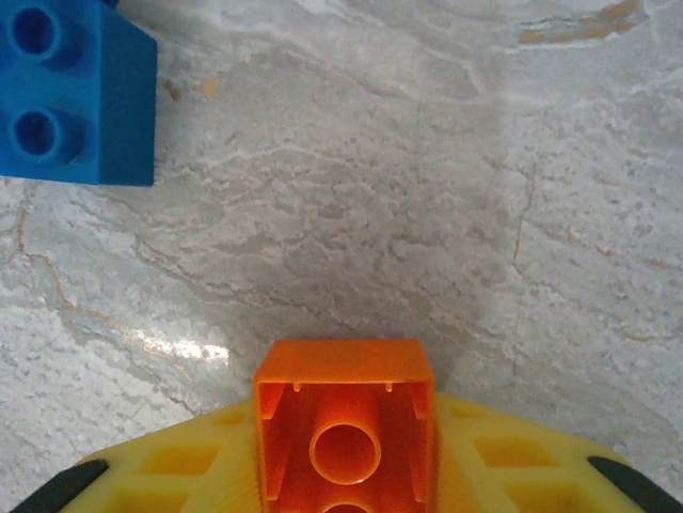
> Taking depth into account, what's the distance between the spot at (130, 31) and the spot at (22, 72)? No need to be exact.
~20 millimetres.
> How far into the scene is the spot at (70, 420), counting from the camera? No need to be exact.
~103 millimetres.
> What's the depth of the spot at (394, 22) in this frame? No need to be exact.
~85 millimetres.
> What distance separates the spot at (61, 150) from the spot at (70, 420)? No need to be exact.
~71 millimetres.
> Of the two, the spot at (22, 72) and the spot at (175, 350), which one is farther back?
The spot at (175, 350).
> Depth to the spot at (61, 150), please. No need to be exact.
~69 millimetres.
